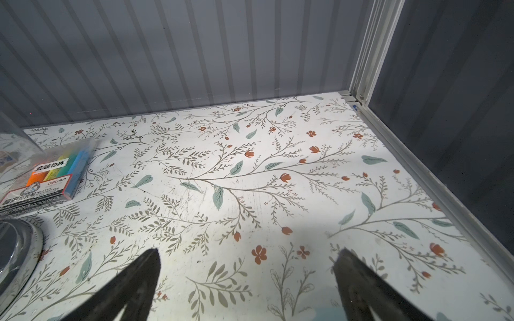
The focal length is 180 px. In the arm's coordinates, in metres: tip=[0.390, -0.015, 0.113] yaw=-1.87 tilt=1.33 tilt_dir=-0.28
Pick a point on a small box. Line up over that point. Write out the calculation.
Small box: pixel (47, 186)
Going straight down, the gripper lands at: (255, 308)
Gap right in the picture ≈ -0.311 m
Gap up in the picture ≈ 0.145 m
Picture right, in the arm's axes = (cos(yaw), sin(yaw)) = (cos(-1.87), sin(-1.87)) = (-0.295, -0.956)
Picture up, in the arm's axes = (-sin(yaw), cos(yaw)) = (0.956, -0.295)
Move = gap right × picture right + gap up × picture up = -0.311 × (-0.295, -0.956) + 0.145 × (0.956, -0.295) = (0.230, 0.255) m
Target = tip + move = (0.390, -0.015) + (0.230, 0.255) = (0.620, 0.240) m
Distance to move = √(0.230² + 0.255²) = 0.343 m
Already lined up (within 0.02 m)? 0.343 ≥ 0.02, so no
